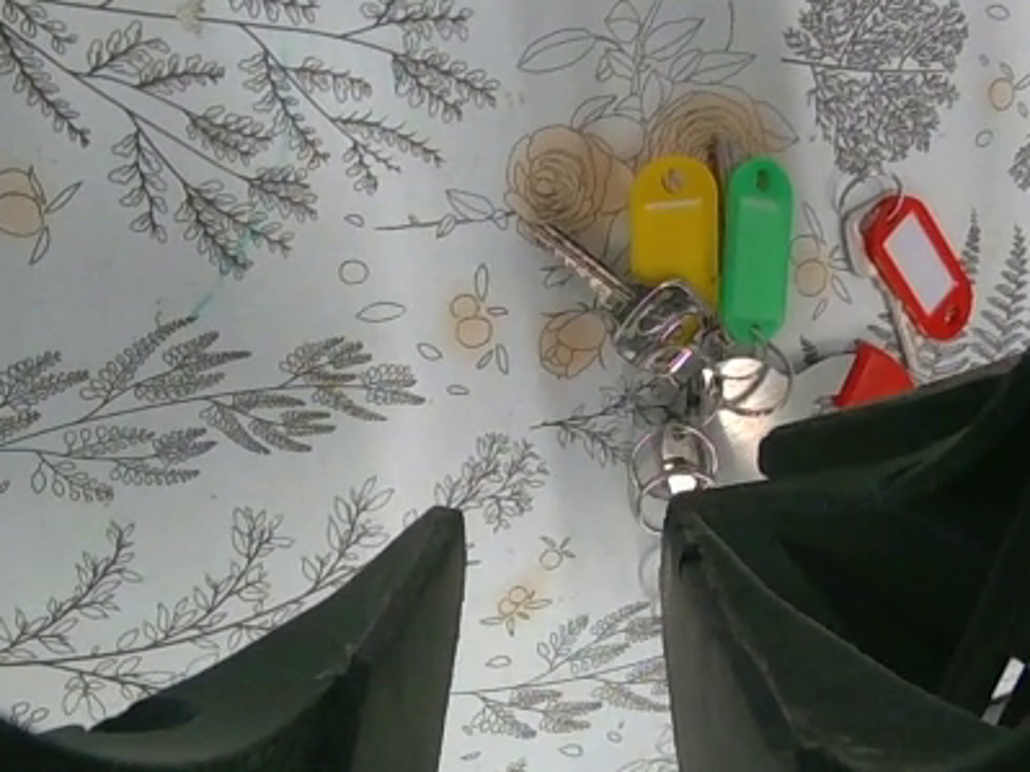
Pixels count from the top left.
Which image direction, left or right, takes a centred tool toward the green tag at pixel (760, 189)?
right
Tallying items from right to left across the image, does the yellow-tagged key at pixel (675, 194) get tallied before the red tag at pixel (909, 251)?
no
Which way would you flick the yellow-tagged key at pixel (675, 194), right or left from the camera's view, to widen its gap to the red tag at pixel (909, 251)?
left
